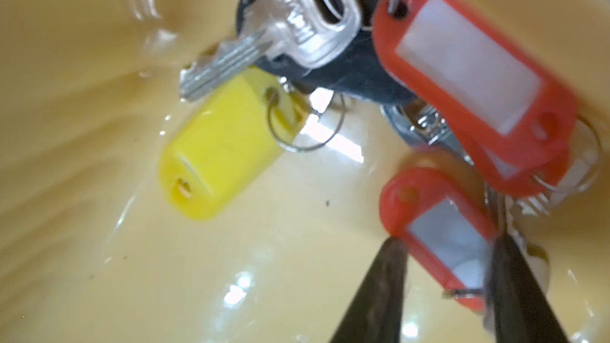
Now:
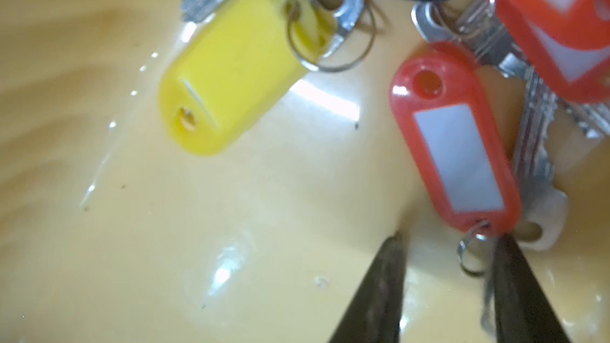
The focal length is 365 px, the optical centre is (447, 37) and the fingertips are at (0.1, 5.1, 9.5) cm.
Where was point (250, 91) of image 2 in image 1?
[235, 168]
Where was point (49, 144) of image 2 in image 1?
[61, 226]
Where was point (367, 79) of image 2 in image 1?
[337, 152]
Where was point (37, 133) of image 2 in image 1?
[52, 221]
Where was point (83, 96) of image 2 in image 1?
[92, 184]
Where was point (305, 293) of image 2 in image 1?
out of view
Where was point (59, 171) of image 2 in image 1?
[69, 247]
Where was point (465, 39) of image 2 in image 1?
[424, 131]
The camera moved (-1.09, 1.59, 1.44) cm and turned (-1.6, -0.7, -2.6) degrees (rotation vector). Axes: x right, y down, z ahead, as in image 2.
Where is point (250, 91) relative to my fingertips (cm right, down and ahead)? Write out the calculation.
Match in image 1: (235, 168)
Lens distortion: small, but non-square pixels can throw off triangulation
Depth by eye ~ 8.3 cm
Right of the camera = (x - centre x) * depth / focal length = (250 - 447) * 8.3 / 365 = -4.5 cm
Down from the camera = (y - centre y) * depth / focal length = (91 - 37) * 8.3 / 365 = 1.2 cm
Offset = (right, down, depth) - fingertips = (-4.5, 1.2, 8.3) - (0.1, 5.1, 9.5) = (-4.6, -3.9, -1.2) cm
Is that point where the fingertips would close? no
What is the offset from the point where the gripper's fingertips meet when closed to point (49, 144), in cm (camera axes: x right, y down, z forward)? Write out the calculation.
Match in image 1: (61, 226)
Lens distortion: small, but non-square pixels can throw off triangulation
Depth by eye ~ 8.3 cm
Right of the camera = (x - centre x) * depth / focal length = (49 - 447) * 8.3 / 365 = -9.1 cm
Down from the camera = (y - centre y) * depth / focal length = (144 - 37) * 8.3 / 365 = 2.4 cm
Offset = (right, down, depth) - fingertips = (-9.1, 2.4, 8.3) - (0.1, 5.1, 9.5) = (-9.2, -2.7, -1.2) cm
Is that point where the fingertips would close? no
